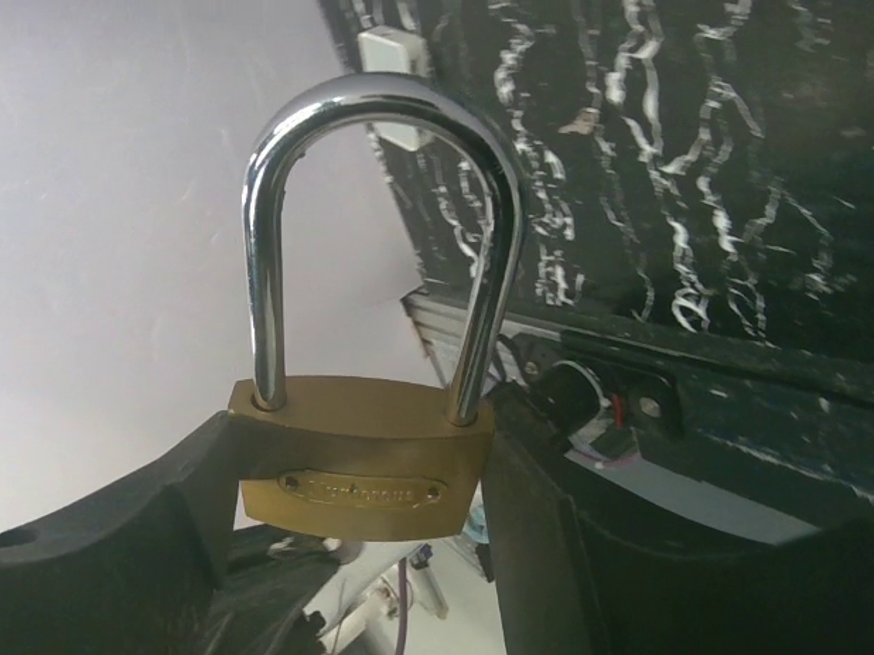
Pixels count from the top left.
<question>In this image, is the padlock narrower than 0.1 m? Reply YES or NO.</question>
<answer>YES.</answer>
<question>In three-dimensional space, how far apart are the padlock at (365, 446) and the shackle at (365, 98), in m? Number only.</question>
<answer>0.068</answer>
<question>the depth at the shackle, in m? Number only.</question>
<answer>0.106</answer>
